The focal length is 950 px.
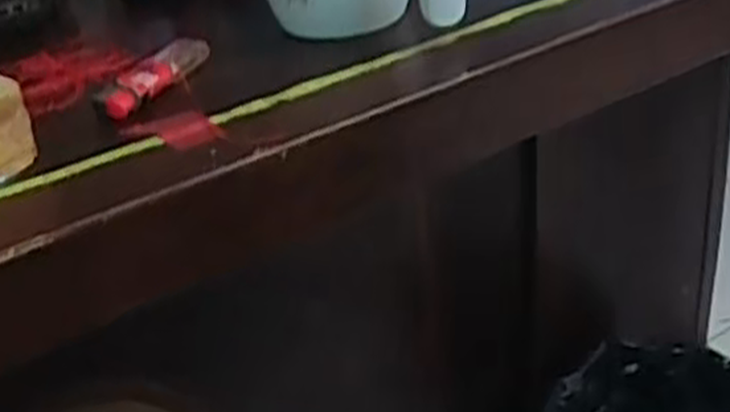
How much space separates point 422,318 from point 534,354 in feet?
0.475

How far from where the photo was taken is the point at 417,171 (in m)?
0.455

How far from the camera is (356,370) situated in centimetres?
75.3

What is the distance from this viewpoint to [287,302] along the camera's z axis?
0.673 meters

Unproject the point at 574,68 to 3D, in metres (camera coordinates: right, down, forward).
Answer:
(0.106, -0.070, 0.491)

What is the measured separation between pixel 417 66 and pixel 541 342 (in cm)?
43.3

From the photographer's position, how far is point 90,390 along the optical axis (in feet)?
1.986

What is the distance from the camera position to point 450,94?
0.449m

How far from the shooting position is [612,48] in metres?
0.507

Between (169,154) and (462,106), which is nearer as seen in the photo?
(169,154)

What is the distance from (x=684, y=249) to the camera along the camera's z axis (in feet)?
3.383

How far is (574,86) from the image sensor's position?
49.6cm

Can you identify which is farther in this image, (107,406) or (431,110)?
(107,406)

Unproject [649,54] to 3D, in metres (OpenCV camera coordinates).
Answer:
(0.153, -0.081, 0.522)

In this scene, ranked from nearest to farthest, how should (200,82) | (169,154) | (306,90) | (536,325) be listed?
(169,154)
(306,90)
(200,82)
(536,325)

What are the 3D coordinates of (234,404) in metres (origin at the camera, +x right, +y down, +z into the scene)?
(-0.100, 0.152, 0.722)

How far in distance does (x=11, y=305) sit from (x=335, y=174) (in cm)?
14.9

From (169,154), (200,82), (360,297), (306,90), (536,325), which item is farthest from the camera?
(536,325)

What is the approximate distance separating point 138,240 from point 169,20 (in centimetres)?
25.8

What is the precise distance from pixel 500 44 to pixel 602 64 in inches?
2.26

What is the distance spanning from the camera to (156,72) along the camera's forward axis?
0.464 metres

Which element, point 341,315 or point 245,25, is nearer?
point 245,25

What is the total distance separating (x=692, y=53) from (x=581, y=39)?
0.088 meters
